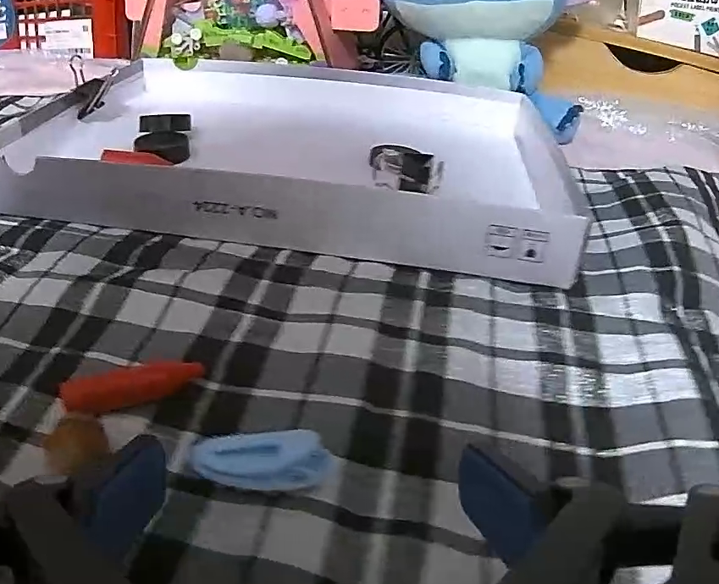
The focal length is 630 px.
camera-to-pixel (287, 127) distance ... 405mm
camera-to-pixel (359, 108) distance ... 447mm
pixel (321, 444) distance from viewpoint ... 180mm
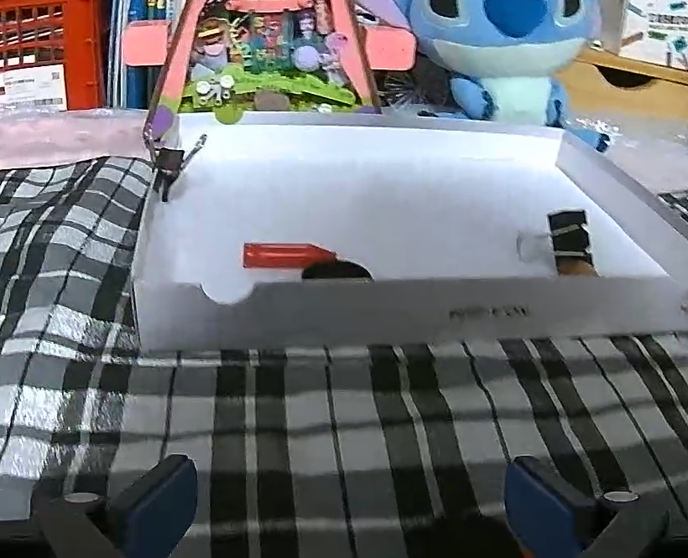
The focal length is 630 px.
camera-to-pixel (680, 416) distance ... 237mm
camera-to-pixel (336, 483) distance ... 201mm
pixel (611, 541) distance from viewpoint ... 79mm
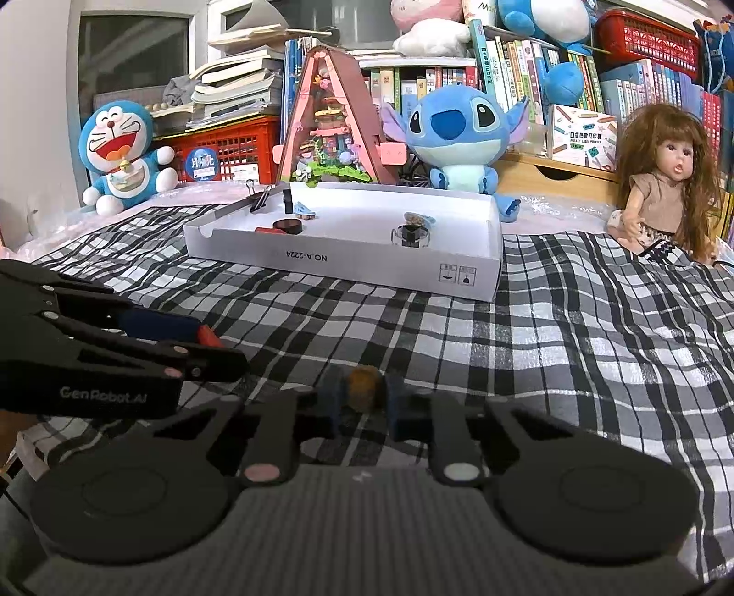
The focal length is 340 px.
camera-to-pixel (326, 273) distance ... 273mm
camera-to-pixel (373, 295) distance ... 253mm
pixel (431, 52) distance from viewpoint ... 473mm
